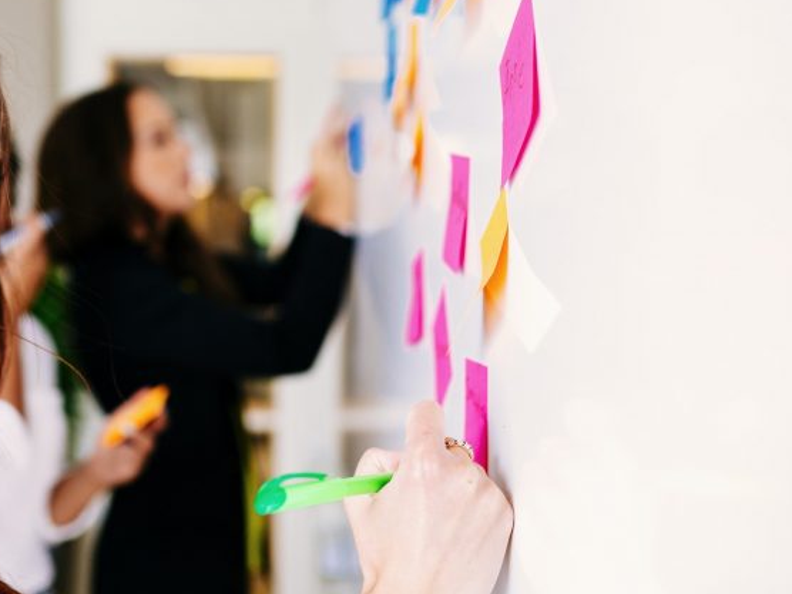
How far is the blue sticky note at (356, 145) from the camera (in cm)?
145.6
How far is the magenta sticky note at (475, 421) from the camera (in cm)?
61.2
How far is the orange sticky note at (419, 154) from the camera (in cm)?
89.0
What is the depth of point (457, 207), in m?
0.683
